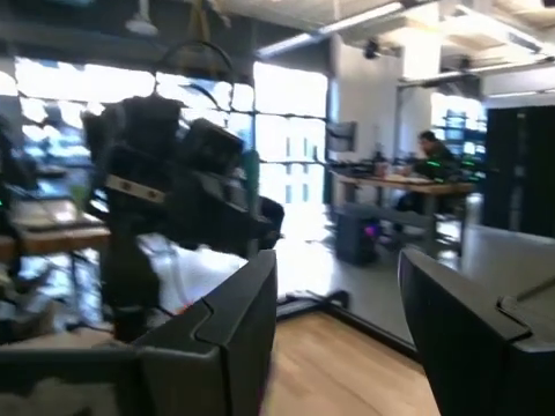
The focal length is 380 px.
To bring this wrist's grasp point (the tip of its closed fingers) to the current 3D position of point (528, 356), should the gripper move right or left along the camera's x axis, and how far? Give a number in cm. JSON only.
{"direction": "right", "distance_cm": 1.6}

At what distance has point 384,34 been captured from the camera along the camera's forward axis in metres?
5.311

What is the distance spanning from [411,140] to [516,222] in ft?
5.738

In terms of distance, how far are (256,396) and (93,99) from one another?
4.841 meters

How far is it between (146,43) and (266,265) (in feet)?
16.175

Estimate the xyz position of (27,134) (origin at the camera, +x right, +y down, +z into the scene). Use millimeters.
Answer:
(-2572, -760, 4087)

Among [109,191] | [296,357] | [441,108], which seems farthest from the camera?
[441,108]

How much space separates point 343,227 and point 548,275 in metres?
1.976

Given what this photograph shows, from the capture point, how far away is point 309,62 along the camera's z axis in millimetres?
5391

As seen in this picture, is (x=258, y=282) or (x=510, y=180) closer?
(x=258, y=282)

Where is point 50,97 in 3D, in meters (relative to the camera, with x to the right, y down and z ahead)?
(-2.387, -1.168, 4.155)

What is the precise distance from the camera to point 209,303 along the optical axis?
0.074 m

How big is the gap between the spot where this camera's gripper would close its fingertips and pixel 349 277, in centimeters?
334.0

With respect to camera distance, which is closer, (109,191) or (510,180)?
(109,191)

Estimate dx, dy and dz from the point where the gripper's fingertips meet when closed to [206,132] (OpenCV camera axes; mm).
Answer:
(-83, -85, 235)

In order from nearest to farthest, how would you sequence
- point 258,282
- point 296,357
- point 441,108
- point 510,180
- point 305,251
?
1. point 258,282
2. point 296,357
3. point 305,251
4. point 510,180
5. point 441,108

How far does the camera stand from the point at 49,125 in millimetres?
4162

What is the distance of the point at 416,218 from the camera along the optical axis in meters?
3.358

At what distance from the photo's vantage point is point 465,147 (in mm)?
5021

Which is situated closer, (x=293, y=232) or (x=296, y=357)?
(x=296, y=357)

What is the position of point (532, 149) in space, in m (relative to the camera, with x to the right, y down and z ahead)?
(3.109, -0.713, 4.291)

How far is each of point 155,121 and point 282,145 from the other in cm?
512.6

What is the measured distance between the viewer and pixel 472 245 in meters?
4.294

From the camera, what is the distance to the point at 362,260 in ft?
12.084

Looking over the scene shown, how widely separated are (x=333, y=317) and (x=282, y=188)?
15.613ft

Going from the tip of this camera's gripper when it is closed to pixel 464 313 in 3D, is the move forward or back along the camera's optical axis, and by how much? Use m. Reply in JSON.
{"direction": "back", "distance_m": 0.040}

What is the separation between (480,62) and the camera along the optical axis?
5145 millimetres
